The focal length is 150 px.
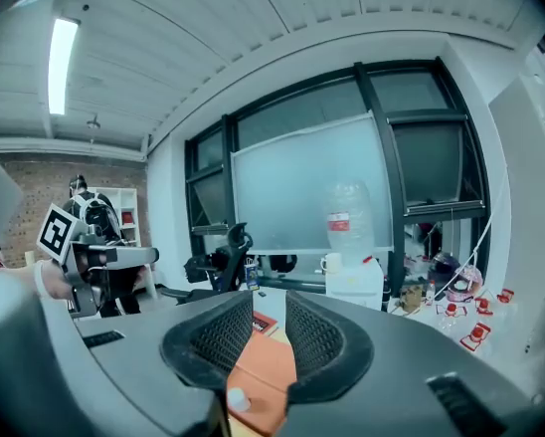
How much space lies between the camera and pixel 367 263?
0.727 metres

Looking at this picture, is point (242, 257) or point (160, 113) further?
point (160, 113)

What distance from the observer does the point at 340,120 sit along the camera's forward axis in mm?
1208

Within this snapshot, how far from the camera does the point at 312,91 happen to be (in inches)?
52.67

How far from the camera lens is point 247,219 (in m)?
1.774

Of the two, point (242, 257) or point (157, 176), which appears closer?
point (242, 257)

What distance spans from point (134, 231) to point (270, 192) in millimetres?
2461

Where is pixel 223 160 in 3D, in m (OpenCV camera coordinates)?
(-0.612, -0.718, 1.753)

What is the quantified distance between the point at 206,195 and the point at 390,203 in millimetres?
2214

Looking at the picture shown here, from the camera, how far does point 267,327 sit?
525 millimetres

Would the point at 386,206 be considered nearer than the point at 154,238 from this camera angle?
Yes

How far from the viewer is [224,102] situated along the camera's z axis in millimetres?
1482

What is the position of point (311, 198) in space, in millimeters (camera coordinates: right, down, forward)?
(377, -190, 1409)

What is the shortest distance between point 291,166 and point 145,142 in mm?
2718

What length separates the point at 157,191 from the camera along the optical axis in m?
2.200

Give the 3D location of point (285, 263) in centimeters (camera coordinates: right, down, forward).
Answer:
(15.5, 51.8, 169.4)

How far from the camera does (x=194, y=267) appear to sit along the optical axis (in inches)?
72.56

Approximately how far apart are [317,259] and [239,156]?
1509 millimetres

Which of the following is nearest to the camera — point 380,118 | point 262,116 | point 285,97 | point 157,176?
point 380,118

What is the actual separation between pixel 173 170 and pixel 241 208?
130.0 cm

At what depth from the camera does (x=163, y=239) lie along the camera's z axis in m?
2.167

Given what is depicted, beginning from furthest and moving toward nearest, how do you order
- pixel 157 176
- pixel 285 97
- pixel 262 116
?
pixel 157 176
pixel 262 116
pixel 285 97

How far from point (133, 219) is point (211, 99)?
7.552ft
